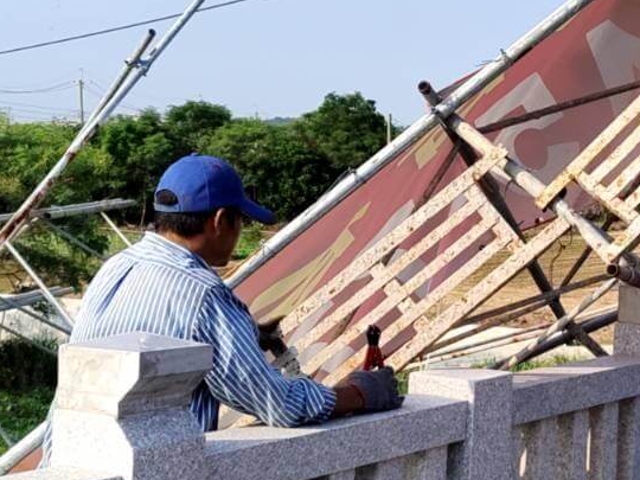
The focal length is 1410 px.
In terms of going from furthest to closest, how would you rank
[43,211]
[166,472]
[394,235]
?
[43,211], [394,235], [166,472]

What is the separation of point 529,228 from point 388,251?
2.66 feet

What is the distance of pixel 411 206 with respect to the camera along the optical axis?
5976 mm

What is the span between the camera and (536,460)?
4431 millimetres

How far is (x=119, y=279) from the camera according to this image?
3498 millimetres

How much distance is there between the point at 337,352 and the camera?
17.5ft

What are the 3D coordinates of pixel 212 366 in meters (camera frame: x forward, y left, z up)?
(3.28, 0.23, -0.28)

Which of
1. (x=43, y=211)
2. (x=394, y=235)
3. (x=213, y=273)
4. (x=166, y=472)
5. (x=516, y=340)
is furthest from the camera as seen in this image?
(x=43, y=211)

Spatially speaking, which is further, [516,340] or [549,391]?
[516,340]

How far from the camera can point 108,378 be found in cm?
287

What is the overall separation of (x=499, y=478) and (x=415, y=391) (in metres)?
0.37

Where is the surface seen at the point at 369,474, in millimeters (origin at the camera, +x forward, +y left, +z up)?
(3708, -131, -606)

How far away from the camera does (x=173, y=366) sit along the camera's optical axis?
286 cm

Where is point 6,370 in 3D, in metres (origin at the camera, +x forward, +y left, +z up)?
(19.68, 4.04, -1.70)

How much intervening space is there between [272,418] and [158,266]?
17.6 inches

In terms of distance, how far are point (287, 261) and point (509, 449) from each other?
2.09 metres

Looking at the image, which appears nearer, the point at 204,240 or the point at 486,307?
the point at 204,240

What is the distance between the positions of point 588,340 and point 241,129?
36908 mm

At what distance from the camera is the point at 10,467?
584 cm

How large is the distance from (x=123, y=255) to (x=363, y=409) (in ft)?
2.30

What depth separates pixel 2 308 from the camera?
9125 mm

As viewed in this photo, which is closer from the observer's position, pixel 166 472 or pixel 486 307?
pixel 166 472

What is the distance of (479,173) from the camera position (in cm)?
503
